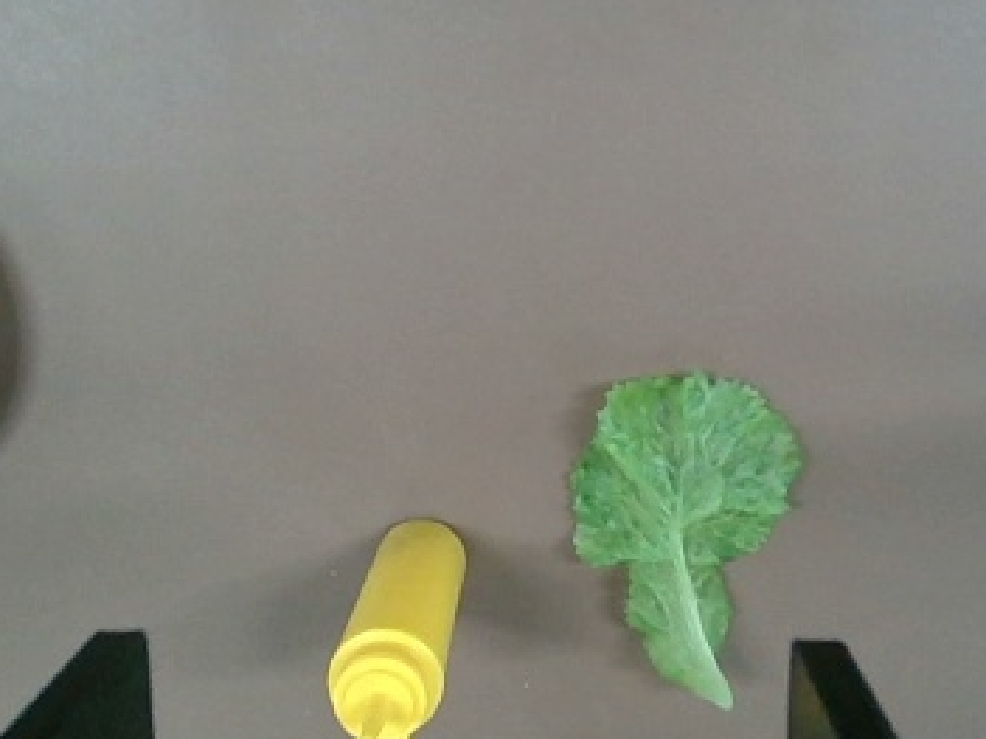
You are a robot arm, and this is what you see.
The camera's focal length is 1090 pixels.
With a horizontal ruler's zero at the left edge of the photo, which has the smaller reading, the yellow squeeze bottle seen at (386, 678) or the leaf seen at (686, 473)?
The yellow squeeze bottle
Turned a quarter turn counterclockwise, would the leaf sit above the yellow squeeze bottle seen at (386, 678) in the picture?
Yes
